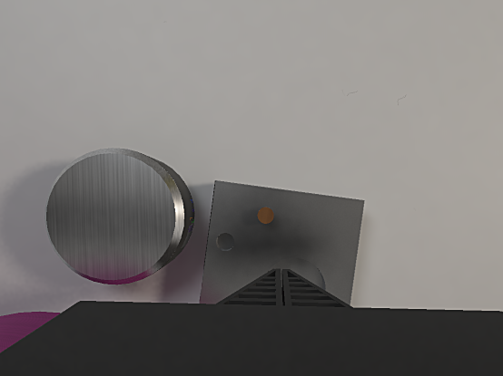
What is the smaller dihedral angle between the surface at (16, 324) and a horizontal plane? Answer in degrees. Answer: 86°
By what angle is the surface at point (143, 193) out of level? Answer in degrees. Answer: 0°
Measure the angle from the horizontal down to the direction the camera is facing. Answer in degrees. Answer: 87°
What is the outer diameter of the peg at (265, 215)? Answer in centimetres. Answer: 1 centimeter
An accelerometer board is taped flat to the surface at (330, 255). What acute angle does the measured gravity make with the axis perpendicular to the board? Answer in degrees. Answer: 0°
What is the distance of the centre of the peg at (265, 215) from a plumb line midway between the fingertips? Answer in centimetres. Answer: 3 centimeters
